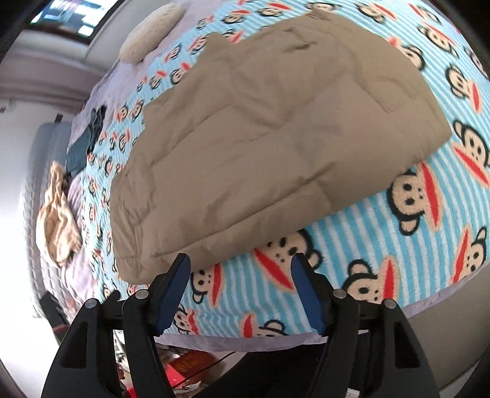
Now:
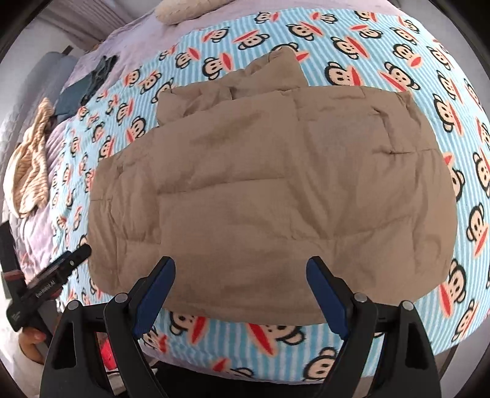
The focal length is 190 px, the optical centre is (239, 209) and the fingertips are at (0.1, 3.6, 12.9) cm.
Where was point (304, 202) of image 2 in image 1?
[249, 111]
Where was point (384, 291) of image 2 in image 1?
[361, 139]
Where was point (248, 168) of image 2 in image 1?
[204, 113]
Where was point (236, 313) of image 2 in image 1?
[233, 233]
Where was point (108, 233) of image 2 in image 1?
[127, 226]
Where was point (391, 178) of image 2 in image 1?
[309, 57]
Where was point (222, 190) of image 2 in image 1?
[191, 136]
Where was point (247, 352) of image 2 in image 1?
[267, 294]
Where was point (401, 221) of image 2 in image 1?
[340, 78]
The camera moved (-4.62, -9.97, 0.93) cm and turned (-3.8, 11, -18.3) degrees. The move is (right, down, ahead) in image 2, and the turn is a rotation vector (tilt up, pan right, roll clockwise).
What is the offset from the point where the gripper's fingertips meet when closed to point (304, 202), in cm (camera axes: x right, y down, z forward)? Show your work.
Same point in image 1: (249, 111)
Lens distortion: too large to triangulate
Depth ≈ 15.5 cm
Right of the camera ≈ 5.5 cm
Down from the camera ≈ -0.5 cm
Offset = (right, down, depth) − fingertips = (5.5, -0.5, 15.5) − (0.1, 3.6, 12.9) = (5.4, -4.1, 2.6) cm
Between the fingers? no
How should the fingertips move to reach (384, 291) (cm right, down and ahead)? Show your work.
Same point in image 1: (361, 139)
Lens distortion: too large to triangulate
Depth ≈ 11.1 cm
Right of the camera ≈ 11.9 cm
Down from the camera ≈ 6.8 cm
Offset = (right, down, depth) − fingertips = (11.9, 6.8, 11.1) − (0.1, 3.6, 12.9) = (11.8, 3.2, -1.8) cm
Between the fingers? no
